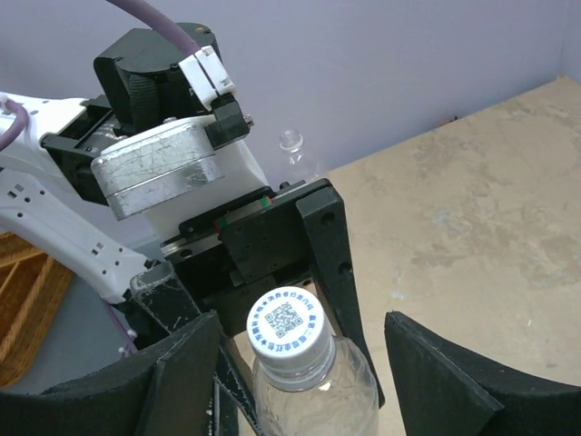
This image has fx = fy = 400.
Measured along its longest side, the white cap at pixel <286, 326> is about 4.0cm.
